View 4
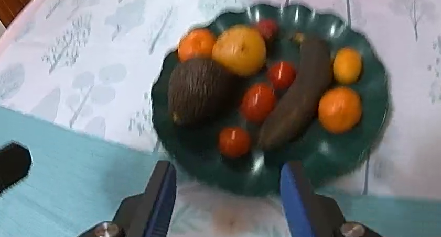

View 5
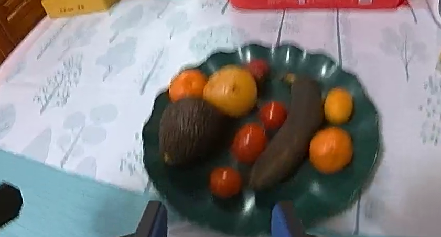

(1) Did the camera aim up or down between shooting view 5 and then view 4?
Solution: down
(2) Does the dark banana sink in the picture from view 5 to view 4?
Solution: no
